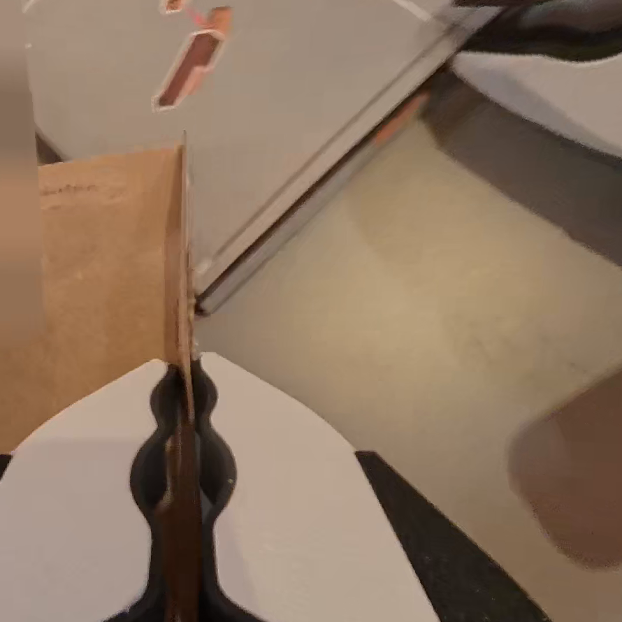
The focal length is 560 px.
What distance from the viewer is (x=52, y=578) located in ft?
0.20

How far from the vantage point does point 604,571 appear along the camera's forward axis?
0.17m

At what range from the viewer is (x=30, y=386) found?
0.15 m

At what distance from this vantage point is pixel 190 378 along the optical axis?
0.13 m

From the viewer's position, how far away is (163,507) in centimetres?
13.7

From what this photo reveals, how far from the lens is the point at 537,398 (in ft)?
0.57

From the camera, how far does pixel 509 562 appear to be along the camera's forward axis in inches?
6.46

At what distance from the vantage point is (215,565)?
69mm

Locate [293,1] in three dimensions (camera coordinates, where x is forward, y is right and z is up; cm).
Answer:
(18.4, -1.0, 8.6)

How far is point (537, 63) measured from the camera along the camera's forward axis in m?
0.16
